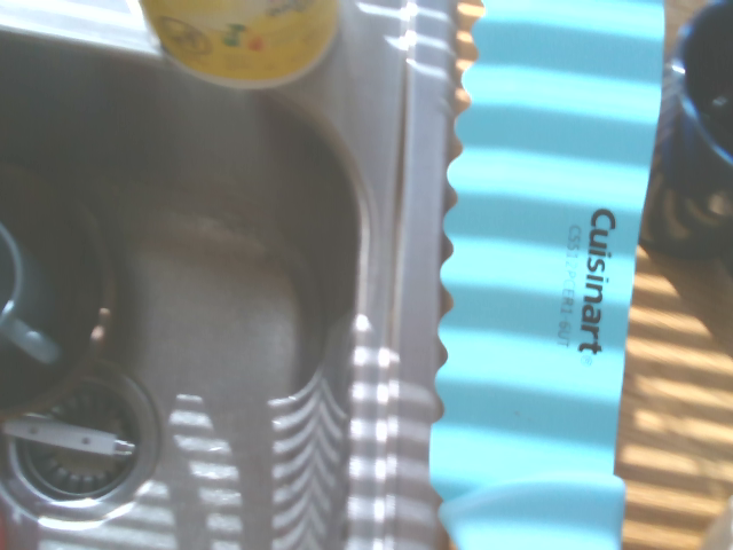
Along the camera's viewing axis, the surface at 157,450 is 49.5 centimeters out.
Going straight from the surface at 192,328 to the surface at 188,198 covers 9.8 centimeters.
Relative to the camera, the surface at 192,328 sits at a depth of 51.6 centimeters.
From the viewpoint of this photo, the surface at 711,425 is 53.6 centimeters away.
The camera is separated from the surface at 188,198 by 52.8 centimeters.
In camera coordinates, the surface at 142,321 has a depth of 51.4 centimeters.
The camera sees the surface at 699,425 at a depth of 53.5 centimeters.
